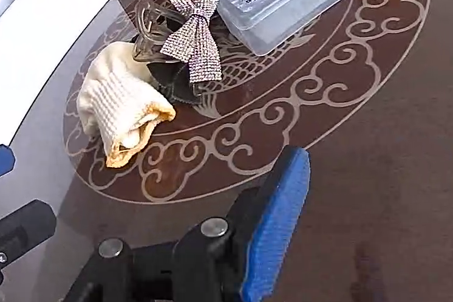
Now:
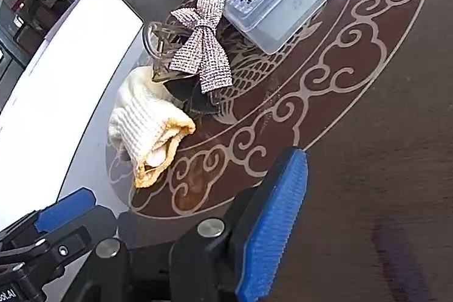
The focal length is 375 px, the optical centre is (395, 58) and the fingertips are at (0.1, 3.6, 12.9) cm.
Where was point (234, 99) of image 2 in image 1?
[217, 93]
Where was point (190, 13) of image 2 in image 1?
out of view
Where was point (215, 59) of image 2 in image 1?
[207, 51]
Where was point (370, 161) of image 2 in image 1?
[359, 175]
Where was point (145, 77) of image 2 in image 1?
[124, 53]
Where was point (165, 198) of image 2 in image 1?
[133, 181]
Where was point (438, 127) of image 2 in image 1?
[423, 151]
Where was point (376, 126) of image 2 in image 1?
[368, 143]
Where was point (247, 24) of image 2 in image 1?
[244, 23]
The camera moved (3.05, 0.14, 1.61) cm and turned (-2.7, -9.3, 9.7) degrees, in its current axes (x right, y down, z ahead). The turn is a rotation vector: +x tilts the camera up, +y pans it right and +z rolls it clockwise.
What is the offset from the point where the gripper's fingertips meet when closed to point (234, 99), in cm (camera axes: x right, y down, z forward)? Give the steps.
In image 1: (217, 93)
Lens distortion: noticeable, but triangulation still works here
Corrected for the turn = (217, 93) rotated by (2.7, 9.3, -9.7) degrees = (293, 96)
Disparity in x = 293 - 234 = 59 px
Pixels from centre = 293 - 395 = -102 px
Depth = (focal length * move right - pixels from centre * move ahead) / disparity = (375 * 3.05 - (-102) * 1.61) / 59 = (1143.75 - (-164.22)) / 59 = 1307.97 / 59 = 22.2 cm
Right of the camera ≈ -10.2 cm
Down from the camera ≈ 2.6 cm
From the fingertips = (right, down, depth) - fingertips = (-10.2, 2.6, 22.2) - (0.1, 3.6, 12.9) = (-10.3, -1.0, 9.3) cm
If I closed now, would that point be between the fingertips? no
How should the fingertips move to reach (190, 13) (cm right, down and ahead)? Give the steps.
In image 1: out of view, so can't triangulate
Depth by eye ≈ 23.0 cm
Right of the camera ≈ -14.1 cm
Down from the camera ≈ -3.1 cm
From the fingertips = (right, down, depth) - fingertips = (-14.1, -3.1, 23.0) - (0.1, 3.6, 12.9) = (-14.2, -6.7, 10.1) cm
If I closed now, would that point be between the fingertips? no
